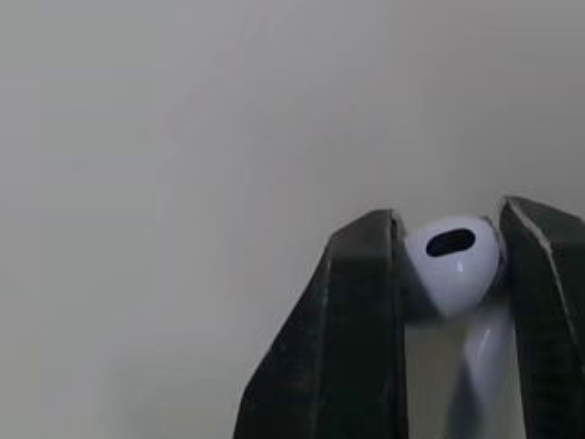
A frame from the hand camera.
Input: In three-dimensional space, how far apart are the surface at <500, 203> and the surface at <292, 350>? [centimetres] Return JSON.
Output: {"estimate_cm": 4.1}
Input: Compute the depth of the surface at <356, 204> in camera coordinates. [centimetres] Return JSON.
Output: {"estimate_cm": 10.1}
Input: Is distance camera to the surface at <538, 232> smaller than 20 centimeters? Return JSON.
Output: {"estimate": true}
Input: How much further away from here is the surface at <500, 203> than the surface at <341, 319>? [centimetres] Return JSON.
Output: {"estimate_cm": 2.5}
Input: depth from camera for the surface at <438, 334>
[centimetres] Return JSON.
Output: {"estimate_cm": 9.8}
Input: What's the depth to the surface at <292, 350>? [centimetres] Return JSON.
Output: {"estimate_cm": 7.1}
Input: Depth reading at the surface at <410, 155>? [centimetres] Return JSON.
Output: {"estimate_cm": 10.1}
